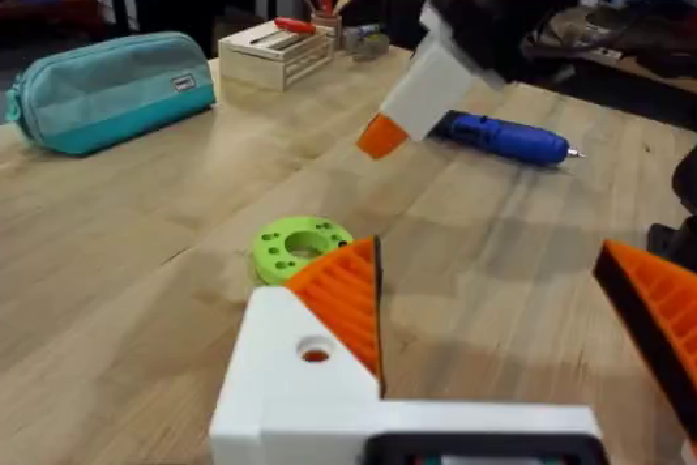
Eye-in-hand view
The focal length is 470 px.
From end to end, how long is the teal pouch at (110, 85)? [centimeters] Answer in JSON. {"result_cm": 22.5}
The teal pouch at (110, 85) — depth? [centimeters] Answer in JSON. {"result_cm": 51.6}
